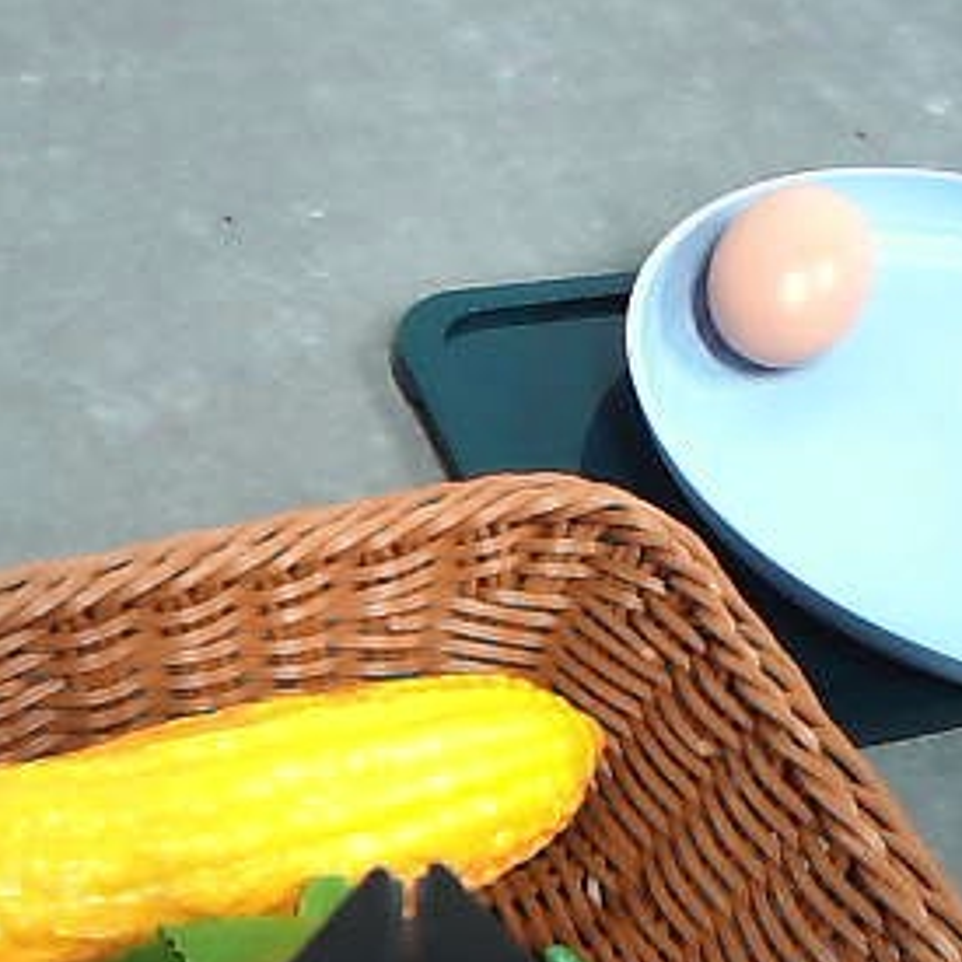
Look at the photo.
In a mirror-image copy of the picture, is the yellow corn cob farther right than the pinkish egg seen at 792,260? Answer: Yes.
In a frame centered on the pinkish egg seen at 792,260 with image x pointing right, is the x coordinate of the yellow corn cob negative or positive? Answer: Negative.
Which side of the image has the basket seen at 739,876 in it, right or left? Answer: Right.
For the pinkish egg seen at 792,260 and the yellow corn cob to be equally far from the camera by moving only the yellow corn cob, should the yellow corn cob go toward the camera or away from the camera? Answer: Away from the camera.
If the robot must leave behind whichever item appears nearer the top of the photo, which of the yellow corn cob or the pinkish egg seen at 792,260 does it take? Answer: The yellow corn cob.
